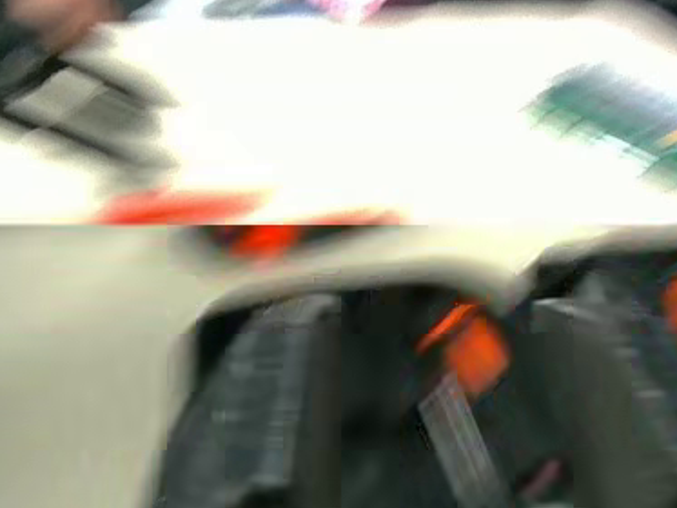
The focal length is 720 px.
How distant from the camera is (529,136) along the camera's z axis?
52.5 cm

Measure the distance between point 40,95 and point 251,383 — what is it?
11.34 inches

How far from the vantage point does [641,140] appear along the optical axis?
0.528m

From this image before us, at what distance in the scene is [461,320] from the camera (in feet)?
0.993

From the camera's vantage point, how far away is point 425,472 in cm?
24.4

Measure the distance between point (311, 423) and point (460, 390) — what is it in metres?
0.197

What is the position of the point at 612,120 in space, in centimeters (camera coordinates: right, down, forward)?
(21.6, -10.5, 55.6)

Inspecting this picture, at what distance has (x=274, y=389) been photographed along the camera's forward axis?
0.086 metres

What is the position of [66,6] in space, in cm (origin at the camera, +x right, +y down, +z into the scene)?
(-11.4, -10.4, 31.7)

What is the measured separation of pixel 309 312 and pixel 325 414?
1.7cm

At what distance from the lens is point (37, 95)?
332mm

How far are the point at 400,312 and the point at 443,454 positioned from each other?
74mm

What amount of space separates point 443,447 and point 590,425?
17.2 cm

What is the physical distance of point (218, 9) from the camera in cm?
74.4

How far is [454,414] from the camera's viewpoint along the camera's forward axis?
0.866 ft

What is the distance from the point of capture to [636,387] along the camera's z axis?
81mm

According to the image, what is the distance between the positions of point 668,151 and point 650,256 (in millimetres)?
211

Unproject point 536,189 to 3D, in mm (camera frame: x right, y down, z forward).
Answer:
(128, -42, 458)
